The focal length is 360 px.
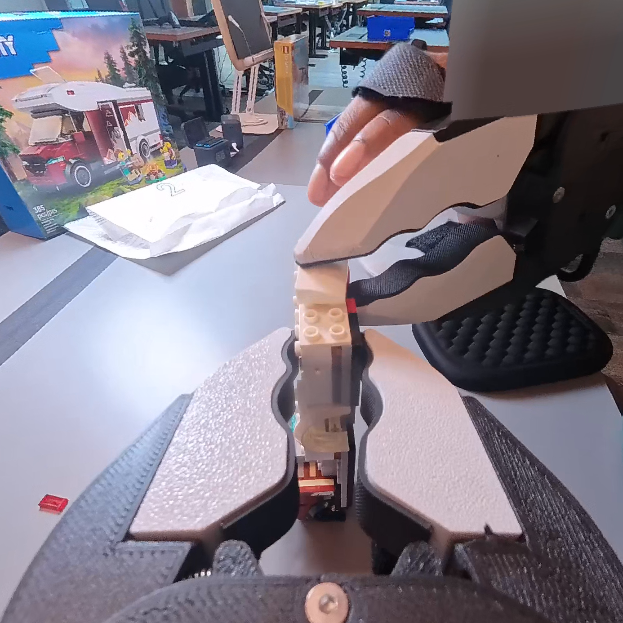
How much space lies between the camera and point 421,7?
329.8 centimetres

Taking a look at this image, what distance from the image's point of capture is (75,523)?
61 millimetres

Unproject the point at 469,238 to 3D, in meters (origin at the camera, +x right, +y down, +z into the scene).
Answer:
(0.064, -0.028, 0.147)

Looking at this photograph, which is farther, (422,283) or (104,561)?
(422,283)

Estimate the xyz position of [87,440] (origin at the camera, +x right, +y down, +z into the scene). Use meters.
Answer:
(-0.175, 0.104, 0.284)

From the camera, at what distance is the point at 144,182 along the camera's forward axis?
0.640 metres

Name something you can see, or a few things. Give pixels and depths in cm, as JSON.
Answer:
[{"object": "white paper bag", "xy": [178, 212], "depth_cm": 52.9}, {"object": "grey tabletop", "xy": [94, 347], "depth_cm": 37.0}, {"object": "partly built lego vehicle", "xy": [325, 375], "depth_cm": 11.6}]

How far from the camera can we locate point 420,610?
43 mm

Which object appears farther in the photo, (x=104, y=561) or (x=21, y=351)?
(x=21, y=351)

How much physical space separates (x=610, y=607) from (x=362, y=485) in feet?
0.135

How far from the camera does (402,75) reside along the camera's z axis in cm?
13.5

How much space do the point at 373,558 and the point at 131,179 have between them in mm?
633

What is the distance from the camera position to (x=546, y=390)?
312 mm

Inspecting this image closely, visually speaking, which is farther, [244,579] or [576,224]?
[576,224]

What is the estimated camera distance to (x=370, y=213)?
12.0 centimetres

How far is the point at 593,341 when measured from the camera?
0.334m

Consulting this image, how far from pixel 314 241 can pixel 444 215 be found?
0.273 m
